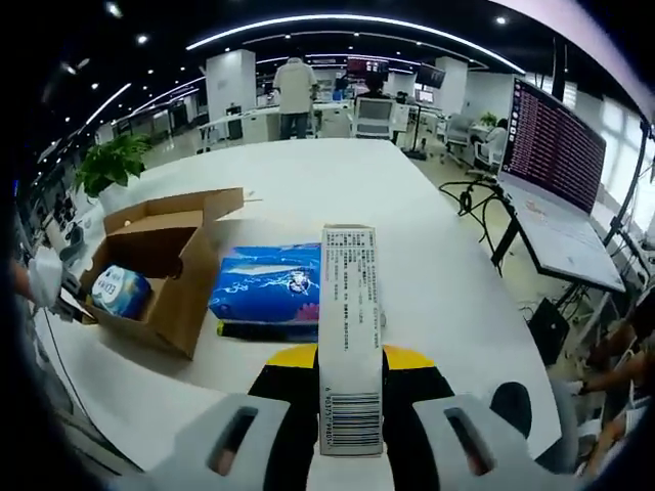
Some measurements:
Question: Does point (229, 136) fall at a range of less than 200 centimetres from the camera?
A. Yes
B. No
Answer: B.

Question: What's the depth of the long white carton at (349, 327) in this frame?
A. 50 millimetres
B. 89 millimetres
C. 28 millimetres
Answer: B.

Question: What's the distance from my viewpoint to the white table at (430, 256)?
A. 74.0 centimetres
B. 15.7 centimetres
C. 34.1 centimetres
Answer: C.

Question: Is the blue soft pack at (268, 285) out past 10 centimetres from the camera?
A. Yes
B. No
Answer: A.

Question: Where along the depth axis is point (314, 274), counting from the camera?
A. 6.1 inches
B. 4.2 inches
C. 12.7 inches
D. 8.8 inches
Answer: D.

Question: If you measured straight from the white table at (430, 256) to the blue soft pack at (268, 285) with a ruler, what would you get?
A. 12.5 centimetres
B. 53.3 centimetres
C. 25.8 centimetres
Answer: C.

